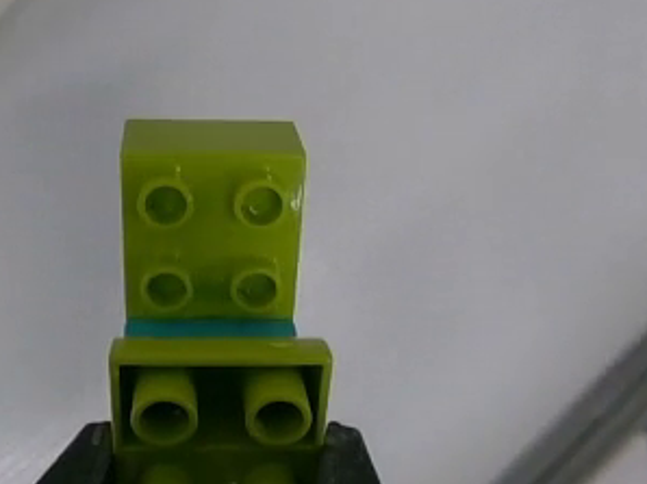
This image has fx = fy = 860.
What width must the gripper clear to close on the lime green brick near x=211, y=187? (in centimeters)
~2.6 centimeters.
